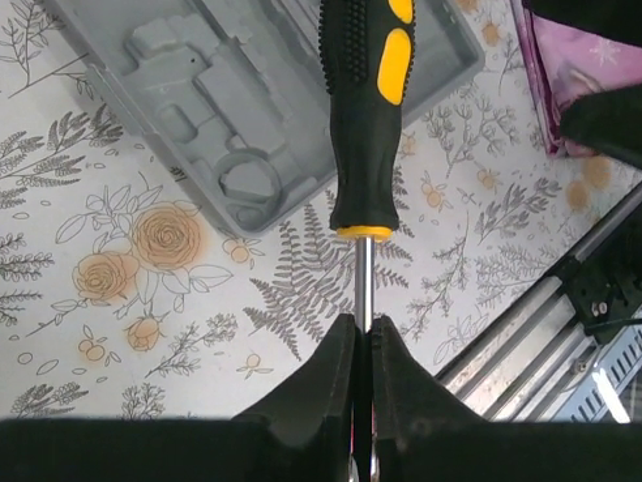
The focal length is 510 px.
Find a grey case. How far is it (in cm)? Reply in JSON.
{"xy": [196, 33], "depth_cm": 30.6}
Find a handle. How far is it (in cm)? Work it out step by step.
Position in the image: (367, 8)
Edge pixels: (328, 90), (405, 90)
Span in pixels = 405 - 328 = 77 px
Real span ≈ 2.0 cm
Depth = focal length · real span / span in pixels = 510 · 2.0 / 77 = 13.2 cm
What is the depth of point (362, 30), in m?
0.12
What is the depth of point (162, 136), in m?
0.28
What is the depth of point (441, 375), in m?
0.38
